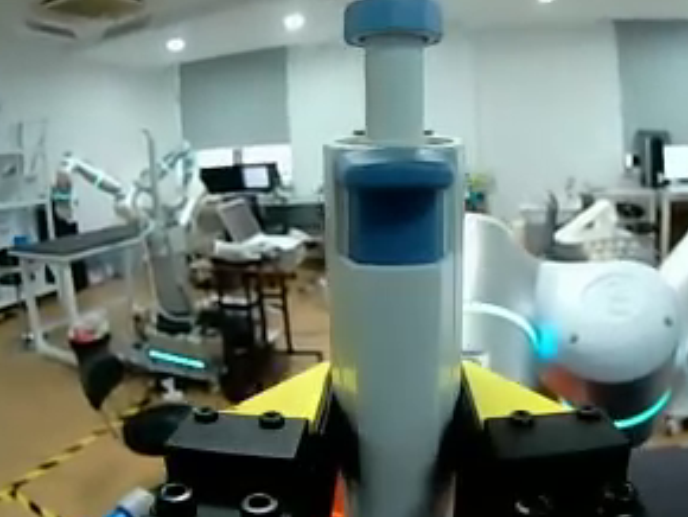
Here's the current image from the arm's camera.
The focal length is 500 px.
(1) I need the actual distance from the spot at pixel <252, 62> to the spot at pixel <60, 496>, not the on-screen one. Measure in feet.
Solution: 17.2 ft
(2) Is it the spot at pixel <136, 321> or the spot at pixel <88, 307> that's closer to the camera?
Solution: the spot at pixel <136, 321>
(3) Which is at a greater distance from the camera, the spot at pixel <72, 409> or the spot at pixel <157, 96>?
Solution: the spot at pixel <157, 96>
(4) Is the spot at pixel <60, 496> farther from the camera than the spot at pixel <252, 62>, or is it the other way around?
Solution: the spot at pixel <252, 62>
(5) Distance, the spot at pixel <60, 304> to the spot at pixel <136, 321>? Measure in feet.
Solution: 5.1 ft
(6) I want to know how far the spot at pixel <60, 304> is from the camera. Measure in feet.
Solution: 13.5 ft
